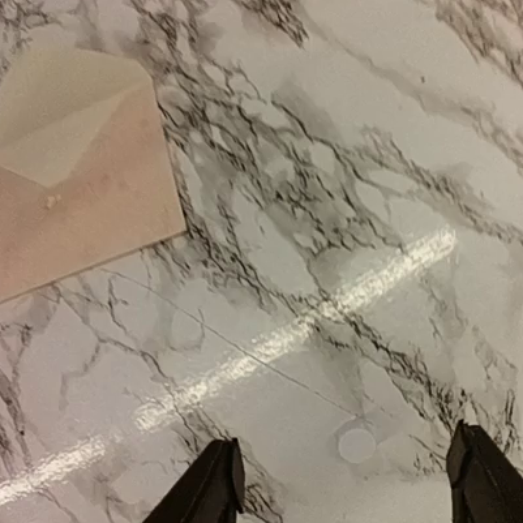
From the hand camera's perspective, the envelope is offset from the gripper centerline by 0.3 centimetres up.
The sideways correction needed to align the end effector with the envelope is 16.8 centimetres left.
The fingertips would draw even with the envelope after a forward move of 18.8 centimetres.
